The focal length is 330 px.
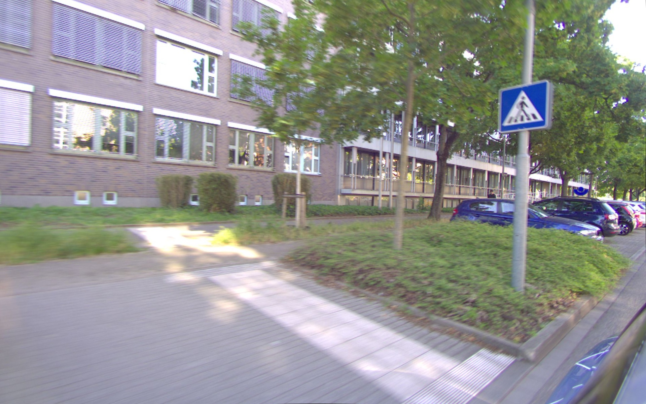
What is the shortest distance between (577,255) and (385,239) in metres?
3.45

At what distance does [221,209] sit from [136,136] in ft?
20.2

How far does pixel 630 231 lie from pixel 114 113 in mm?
23617

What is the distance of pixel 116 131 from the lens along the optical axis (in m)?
14.9

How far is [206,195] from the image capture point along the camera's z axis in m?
12.5

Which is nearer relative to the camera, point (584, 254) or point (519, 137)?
point (584, 254)

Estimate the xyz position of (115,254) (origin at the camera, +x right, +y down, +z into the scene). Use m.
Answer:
(-3.80, 1.00, 6.23)

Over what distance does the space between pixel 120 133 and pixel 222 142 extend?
4818mm

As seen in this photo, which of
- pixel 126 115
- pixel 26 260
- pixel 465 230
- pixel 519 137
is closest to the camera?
pixel 26 260

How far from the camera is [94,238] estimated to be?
6413 millimetres

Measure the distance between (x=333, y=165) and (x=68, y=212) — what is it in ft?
52.1

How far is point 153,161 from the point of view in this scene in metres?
15.7

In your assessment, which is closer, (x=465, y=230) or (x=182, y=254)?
(x=182, y=254)

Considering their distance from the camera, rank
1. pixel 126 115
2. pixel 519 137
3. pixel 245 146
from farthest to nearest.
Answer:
pixel 519 137
pixel 245 146
pixel 126 115

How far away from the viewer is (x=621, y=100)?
992 centimetres

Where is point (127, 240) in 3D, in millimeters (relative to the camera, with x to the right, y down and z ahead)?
(-3878, 824, 6785)

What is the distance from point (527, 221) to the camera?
32.6 ft

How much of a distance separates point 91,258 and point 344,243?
4.42 m

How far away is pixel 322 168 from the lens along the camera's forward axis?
74.6 feet

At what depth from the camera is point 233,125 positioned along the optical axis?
714 inches

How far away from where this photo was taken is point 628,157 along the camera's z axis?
78.7 ft

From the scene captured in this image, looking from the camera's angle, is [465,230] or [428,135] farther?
[428,135]

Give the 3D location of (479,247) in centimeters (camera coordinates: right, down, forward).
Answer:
(304, 89, 632)
